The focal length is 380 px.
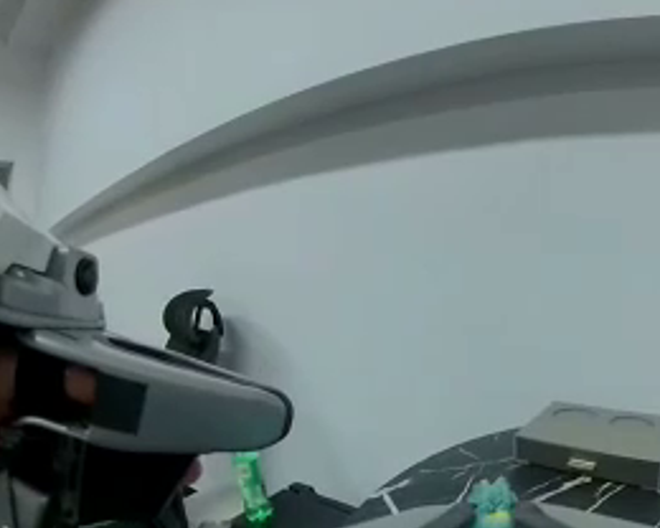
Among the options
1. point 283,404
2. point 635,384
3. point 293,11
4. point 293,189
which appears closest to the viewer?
point 283,404

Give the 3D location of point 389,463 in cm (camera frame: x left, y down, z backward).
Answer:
(-13.5, 55.1, -98.9)

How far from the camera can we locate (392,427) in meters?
0.976

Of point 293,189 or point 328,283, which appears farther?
point 293,189

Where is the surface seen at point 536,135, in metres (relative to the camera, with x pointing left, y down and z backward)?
(-0.408, -0.286, -0.715)

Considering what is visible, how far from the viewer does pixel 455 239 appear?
33.16 inches

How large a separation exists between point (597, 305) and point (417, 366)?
464 millimetres

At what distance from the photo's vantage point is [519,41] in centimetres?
62.9

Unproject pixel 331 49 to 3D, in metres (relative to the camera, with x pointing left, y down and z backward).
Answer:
(0.025, -0.501, -0.903)

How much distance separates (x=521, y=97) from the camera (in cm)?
73.9

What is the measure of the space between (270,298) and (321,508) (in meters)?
0.649

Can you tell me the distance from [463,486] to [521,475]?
94mm

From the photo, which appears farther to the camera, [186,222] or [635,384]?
[186,222]

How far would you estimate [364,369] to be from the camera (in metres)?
1.032

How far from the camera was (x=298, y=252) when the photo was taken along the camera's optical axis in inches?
46.71

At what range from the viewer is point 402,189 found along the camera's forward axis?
0.940m

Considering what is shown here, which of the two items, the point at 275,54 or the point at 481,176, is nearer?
the point at 481,176

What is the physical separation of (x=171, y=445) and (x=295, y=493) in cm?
96.6

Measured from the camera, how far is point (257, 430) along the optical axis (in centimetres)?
15.1

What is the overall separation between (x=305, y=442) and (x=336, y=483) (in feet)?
0.535

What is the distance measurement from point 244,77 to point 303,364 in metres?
0.840

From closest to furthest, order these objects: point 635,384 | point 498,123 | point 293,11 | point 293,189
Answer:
point 635,384, point 498,123, point 293,11, point 293,189

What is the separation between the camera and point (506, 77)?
763 millimetres
